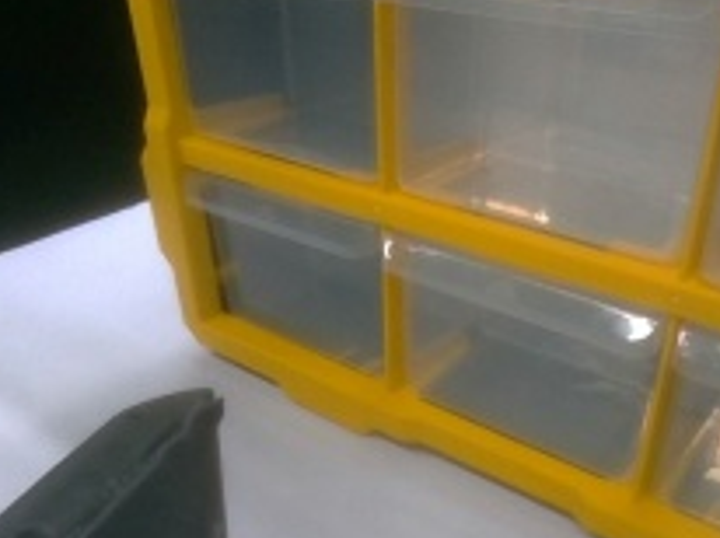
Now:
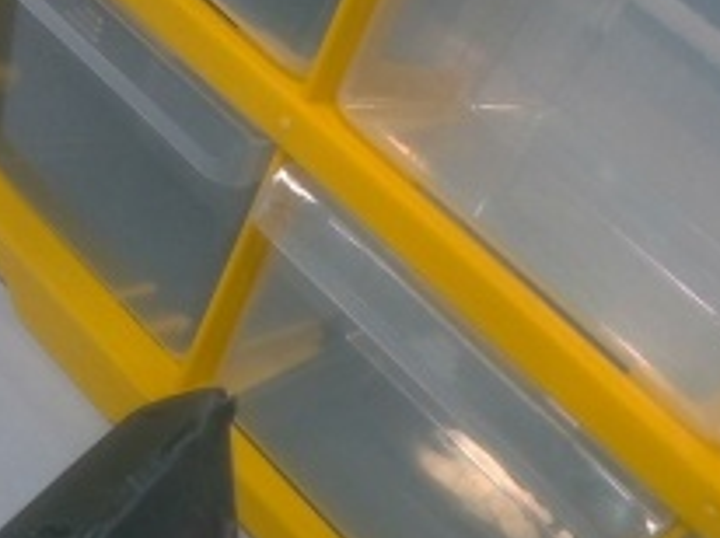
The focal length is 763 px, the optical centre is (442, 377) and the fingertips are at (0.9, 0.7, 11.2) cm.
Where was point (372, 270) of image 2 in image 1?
[452, 265]
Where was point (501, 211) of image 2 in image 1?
[509, 198]
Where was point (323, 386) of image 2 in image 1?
[482, 364]
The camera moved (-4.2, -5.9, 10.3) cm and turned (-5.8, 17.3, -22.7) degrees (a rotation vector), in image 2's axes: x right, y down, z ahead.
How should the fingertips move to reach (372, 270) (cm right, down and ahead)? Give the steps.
Same point in image 1: (452, 265)
Lens distortion: small
Corrected for the turn = (452, 265) rotated by (5.8, -17.3, 22.7) degrees = (281, 147)
Shift in y = 147 - 270 = -123 px
Pixels from centre = 147 - 377 = -230 px
Depth = (focal length × move down - pixels from centre × move ahead) / shift = (763 × (-5.9) - (-230) × 10.3) / (-123) = (-4501.7 - (-2369)) / (-123) = -2132.7 / (-123) = 17.3 cm
Right of the camera = (x - centre x) × depth / focal length = (372 - 442) × 17.3 / 763 = -1.6 cm
Down from the camera = (y - centre y) × depth / focal length = (270 - 377) × 17.3 / 763 = -2.4 cm
Offset = (right, down, depth) - fingertips = (-1.6, -2.4, 17.3) - (0.9, 0.7, 11.2) = (-2.5, -3.1, 6.1) cm
Between the fingers? no
